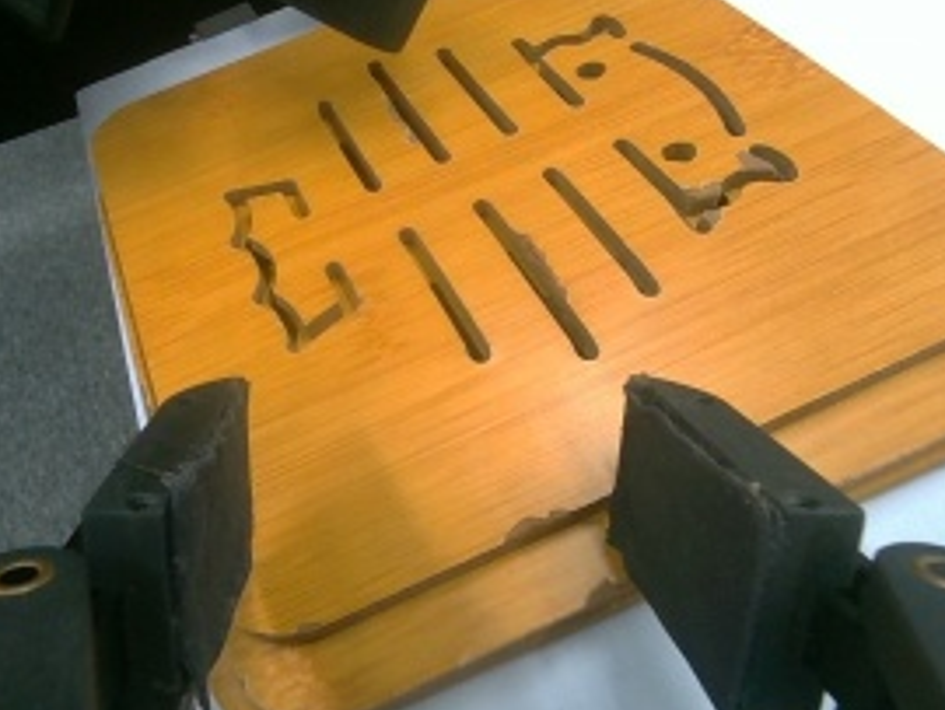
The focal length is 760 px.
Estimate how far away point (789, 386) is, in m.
0.11
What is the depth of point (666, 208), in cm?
13.4
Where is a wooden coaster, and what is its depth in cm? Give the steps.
Pixel: (530, 211)
Edges: (151, 400), (869, 105)
Size in the image = √((869 − 151)² + (400 − 105)²) = 776 px
True size ≈ 14.0 cm
Distance from the camera = focal length × true size ÷ size in the image = 760 × 14.0 ÷ 776 = 13.7 cm
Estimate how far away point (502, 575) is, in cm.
10.6
